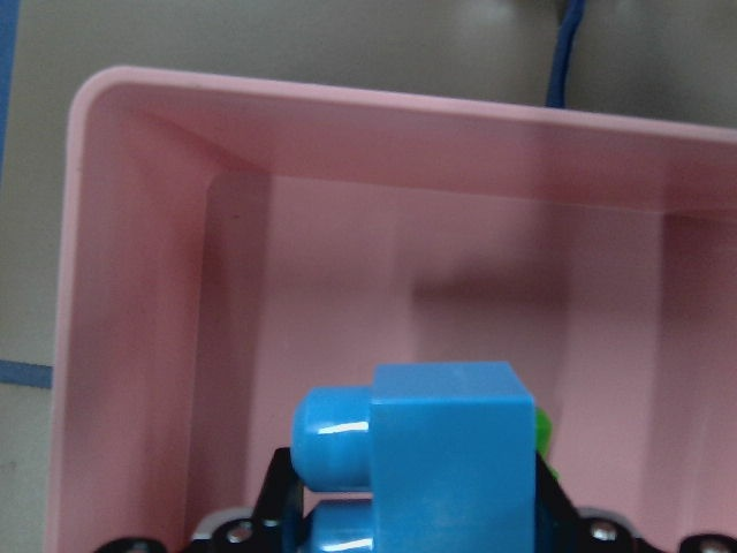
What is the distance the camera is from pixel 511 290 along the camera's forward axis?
0.821ft

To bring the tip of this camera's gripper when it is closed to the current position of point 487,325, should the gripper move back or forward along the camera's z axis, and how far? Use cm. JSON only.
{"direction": "forward", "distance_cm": 9.0}

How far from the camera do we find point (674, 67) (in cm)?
25.2

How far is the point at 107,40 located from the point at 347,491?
0.723 ft

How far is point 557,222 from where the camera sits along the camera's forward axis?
9.86 inches

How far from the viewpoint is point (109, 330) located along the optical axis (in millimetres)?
161

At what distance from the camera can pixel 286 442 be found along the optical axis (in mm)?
247

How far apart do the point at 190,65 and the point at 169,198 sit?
79 mm

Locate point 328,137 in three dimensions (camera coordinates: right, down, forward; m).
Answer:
(-0.014, -0.046, 0.176)

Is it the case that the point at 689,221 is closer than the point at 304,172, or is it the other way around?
the point at 304,172

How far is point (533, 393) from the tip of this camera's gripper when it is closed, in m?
0.11

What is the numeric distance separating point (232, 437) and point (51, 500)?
0.11m

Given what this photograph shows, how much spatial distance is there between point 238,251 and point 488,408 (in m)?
0.16

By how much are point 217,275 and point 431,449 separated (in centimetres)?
15.2

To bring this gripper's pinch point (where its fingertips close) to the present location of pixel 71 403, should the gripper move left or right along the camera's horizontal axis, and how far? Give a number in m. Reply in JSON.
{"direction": "left", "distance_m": 0.093}

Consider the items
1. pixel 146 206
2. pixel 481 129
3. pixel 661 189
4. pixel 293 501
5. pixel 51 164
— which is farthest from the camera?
pixel 51 164

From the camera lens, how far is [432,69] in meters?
0.25

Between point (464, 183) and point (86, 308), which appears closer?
point (86, 308)

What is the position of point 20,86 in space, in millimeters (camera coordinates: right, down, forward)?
(-156, -85, 237)

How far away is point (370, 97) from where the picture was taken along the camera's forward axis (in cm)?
14.2

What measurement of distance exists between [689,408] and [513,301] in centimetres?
10.2

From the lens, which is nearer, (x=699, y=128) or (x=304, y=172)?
(x=699, y=128)

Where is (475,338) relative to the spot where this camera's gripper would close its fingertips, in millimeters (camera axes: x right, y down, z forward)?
(36, -30, 90)

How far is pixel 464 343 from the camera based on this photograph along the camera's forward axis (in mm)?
250

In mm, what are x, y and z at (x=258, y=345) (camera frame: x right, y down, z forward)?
(-52, 30, 244)

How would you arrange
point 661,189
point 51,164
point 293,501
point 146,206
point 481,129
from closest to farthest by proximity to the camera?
point 293,501
point 481,129
point 146,206
point 661,189
point 51,164

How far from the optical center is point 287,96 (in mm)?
141
